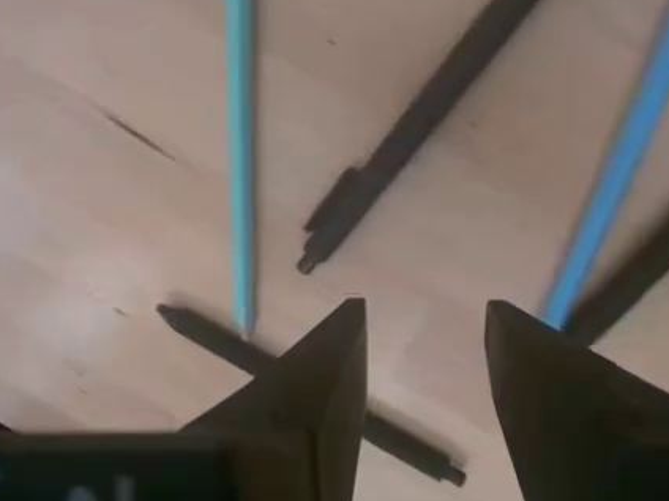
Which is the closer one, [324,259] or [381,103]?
[381,103]

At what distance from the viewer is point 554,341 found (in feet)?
0.26

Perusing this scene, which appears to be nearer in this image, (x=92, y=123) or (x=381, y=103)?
(x=381, y=103)

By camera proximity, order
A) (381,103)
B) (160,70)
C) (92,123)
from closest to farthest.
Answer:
1. (381,103)
2. (160,70)
3. (92,123)

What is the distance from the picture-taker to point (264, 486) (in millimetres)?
39

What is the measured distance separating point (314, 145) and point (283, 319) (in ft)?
0.25

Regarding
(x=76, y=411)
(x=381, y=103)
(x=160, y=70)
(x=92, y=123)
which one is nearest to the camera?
(x=381, y=103)

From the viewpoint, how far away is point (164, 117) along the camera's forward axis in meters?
0.18

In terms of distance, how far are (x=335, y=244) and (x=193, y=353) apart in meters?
0.10

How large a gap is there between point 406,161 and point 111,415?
0.764ft

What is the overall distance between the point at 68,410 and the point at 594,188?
0.989 ft

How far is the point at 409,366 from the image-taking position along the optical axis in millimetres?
200

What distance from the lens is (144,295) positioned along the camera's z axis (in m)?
0.23

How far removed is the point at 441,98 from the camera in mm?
140

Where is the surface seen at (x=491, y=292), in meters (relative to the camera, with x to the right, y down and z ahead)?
(0.054, 0.014, 0.170)

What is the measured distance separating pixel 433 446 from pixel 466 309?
75 millimetres

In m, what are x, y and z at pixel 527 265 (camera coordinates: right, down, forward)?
(0.063, 0.005, 0.160)

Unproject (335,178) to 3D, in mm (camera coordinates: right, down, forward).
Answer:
(1, -24, 170)

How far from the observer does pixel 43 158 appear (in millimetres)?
214

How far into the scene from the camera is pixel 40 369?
0.974 ft

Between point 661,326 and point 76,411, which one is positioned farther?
point 76,411

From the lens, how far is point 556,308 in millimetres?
161

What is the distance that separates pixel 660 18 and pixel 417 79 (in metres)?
0.06
